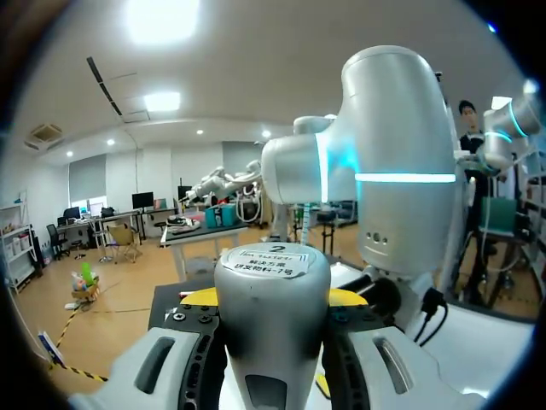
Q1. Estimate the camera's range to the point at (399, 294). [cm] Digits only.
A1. 12.4

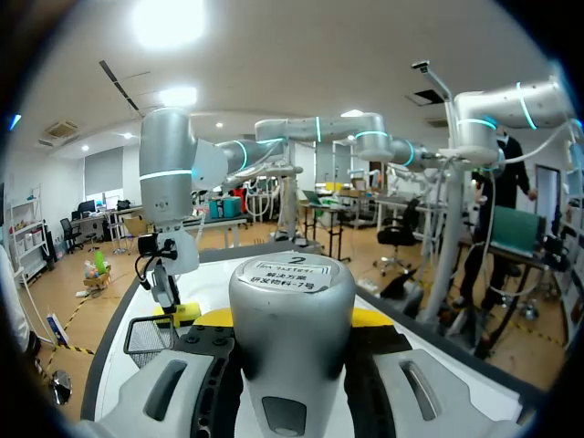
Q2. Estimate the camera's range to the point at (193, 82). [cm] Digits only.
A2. 196.3

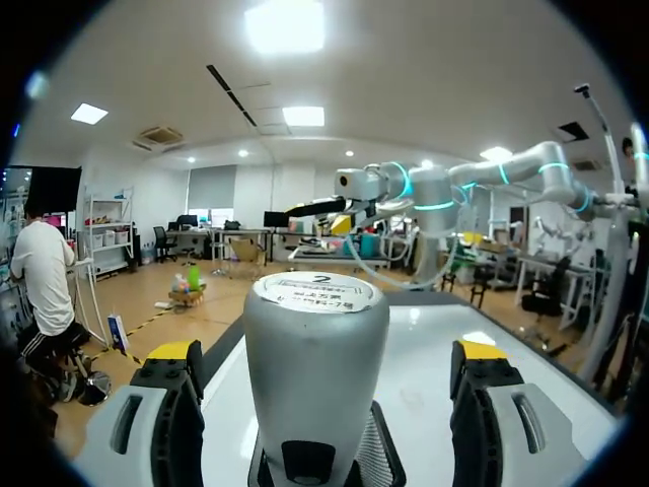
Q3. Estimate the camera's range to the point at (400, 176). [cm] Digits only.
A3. 48.7

